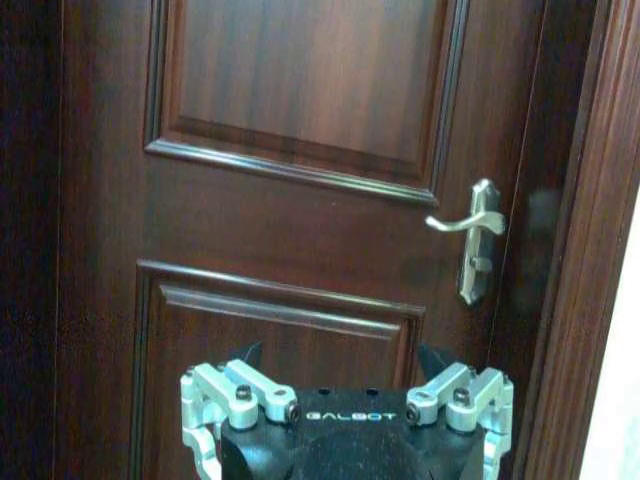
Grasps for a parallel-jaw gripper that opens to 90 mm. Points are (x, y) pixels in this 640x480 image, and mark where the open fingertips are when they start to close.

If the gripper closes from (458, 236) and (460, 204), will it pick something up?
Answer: Yes

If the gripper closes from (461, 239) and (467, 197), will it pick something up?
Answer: Yes

